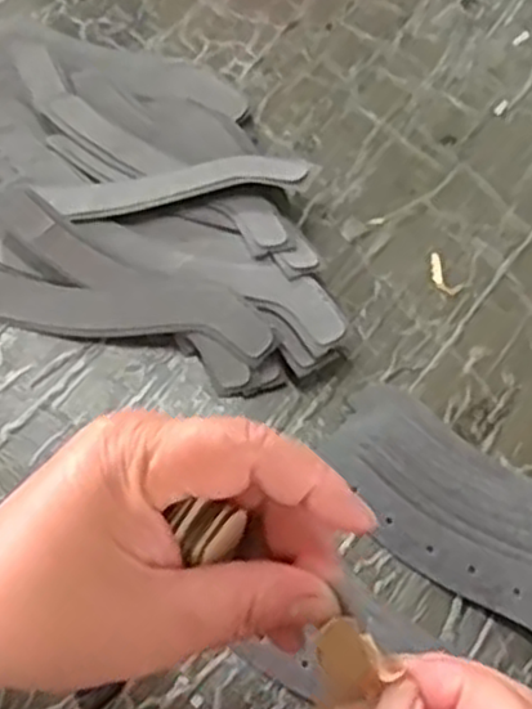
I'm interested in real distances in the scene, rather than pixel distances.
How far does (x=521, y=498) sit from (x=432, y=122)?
0.234 m

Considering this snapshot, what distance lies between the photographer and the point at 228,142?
49.8 cm

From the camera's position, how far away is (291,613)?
0.830ft

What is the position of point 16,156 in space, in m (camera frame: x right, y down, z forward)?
(-0.139, -0.111, 0.483)

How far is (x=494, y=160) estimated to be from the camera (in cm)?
51.9

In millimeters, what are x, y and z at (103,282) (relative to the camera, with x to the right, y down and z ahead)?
(-85, -38, 456)

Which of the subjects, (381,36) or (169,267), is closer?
(169,267)

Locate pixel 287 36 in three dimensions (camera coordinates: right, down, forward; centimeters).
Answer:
(1.4, -20.3, 54.6)

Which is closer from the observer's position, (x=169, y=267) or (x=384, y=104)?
(x=169, y=267)

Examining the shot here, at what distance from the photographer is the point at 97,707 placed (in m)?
0.395

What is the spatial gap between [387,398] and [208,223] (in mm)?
135

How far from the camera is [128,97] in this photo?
50.5 centimetres

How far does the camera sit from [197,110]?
50.3 centimetres

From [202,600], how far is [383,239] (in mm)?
299

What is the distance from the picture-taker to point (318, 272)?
481 millimetres

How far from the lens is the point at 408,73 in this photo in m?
0.539

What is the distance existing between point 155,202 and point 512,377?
21.4 cm

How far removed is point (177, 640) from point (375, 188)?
1.093 feet

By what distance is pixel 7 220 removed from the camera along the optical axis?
46.8 centimetres

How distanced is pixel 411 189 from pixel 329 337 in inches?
4.82

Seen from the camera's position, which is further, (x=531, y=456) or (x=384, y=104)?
(x=384, y=104)
